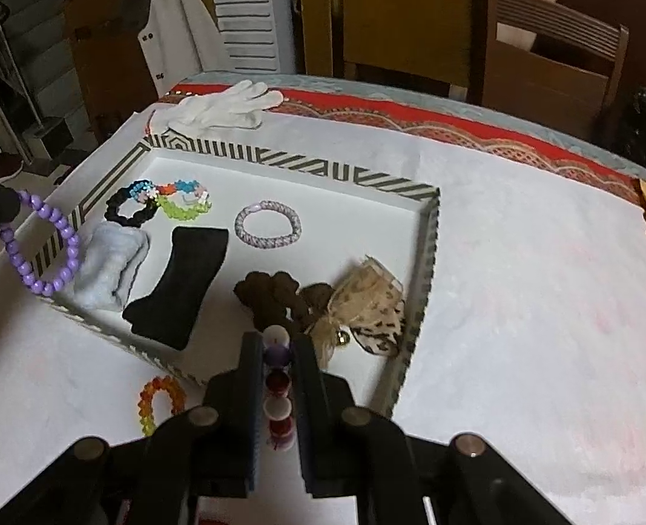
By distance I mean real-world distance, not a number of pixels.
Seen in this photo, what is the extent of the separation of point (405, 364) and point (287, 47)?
1.120 meters

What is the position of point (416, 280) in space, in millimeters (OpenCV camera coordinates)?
(78, 15, 299)

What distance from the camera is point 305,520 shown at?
0.640 feet

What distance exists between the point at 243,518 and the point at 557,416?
24.1 cm

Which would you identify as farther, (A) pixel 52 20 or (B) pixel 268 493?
(A) pixel 52 20

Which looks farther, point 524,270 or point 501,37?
point 501,37

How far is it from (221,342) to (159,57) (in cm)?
91.2

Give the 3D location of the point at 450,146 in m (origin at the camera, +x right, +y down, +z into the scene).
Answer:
(0.162, -0.140, 0.426)

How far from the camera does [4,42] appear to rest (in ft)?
3.808

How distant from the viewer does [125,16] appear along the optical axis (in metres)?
0.750

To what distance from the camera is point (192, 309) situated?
26.1cm

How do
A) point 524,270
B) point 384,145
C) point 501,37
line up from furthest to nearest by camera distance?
1. point 501,37
2. point 384,145
3. point 524,270

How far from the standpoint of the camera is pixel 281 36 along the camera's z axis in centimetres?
98.1

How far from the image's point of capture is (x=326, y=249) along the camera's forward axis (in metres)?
0.323

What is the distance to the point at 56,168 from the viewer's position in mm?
1656

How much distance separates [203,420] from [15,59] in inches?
94.50

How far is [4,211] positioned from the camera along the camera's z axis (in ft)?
0.450
